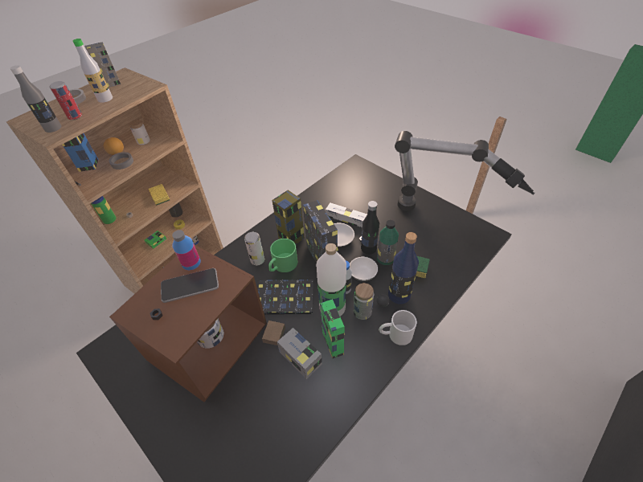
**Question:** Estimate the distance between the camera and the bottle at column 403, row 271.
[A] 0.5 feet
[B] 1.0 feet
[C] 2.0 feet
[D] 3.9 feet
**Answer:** D

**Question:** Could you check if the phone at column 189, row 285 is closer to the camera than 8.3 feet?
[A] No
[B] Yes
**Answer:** B

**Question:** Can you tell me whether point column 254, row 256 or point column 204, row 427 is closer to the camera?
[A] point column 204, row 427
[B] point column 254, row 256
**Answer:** A

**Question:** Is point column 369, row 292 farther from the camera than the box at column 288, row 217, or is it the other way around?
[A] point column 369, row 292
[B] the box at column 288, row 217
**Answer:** B

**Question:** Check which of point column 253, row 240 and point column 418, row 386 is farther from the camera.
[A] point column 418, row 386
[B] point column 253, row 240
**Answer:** A

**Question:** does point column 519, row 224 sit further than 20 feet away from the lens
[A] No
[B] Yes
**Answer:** A

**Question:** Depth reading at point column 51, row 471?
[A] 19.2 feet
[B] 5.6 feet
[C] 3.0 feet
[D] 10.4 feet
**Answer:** B

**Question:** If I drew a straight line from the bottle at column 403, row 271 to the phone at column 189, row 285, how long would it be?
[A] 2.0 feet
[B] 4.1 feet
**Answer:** A

